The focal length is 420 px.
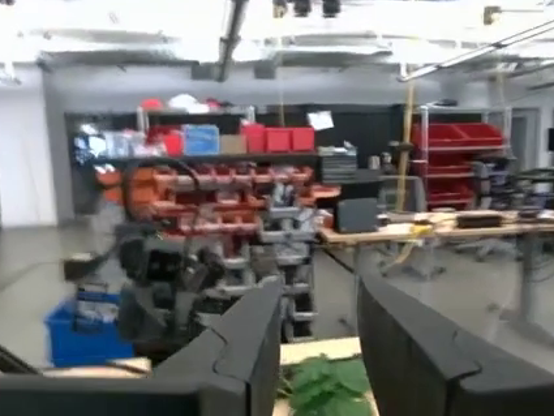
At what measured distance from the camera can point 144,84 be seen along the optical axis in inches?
203.27

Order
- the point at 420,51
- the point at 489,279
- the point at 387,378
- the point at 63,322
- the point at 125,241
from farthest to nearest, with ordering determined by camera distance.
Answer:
the point at 420,51
the point at 489,279
the point at 63,322
the point at 125,241
the point at 387,378

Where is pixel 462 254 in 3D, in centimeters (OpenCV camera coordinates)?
(199.4, 50.8, 453.3)

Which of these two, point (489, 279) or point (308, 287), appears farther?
point (489, 279)

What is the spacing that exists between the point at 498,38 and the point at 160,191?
4245mm

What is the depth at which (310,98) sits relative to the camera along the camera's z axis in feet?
16.734

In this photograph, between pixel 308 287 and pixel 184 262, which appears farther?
pixel 308 287

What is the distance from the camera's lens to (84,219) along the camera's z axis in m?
5.317

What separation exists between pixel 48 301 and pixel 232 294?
1871 millimetres

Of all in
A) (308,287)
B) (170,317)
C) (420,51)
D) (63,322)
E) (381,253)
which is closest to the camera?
(170,317)

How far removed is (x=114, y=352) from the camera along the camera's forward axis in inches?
82.27

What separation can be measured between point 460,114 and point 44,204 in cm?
524.0

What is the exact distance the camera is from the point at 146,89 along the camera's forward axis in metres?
5.170

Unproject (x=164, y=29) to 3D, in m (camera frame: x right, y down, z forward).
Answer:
(-1.188, -1.887, 4.493)

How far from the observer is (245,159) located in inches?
88.96

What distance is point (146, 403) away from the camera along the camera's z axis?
1.36 inches

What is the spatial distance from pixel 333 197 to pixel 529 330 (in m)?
1.624

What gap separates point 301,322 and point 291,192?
2.425 ft

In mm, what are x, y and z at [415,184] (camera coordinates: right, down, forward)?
(1254, -210, 3846)

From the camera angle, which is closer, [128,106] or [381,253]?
[381,253]

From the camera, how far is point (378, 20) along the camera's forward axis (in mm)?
4482

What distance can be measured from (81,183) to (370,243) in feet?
13.773

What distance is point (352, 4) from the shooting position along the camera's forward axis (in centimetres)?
422.4
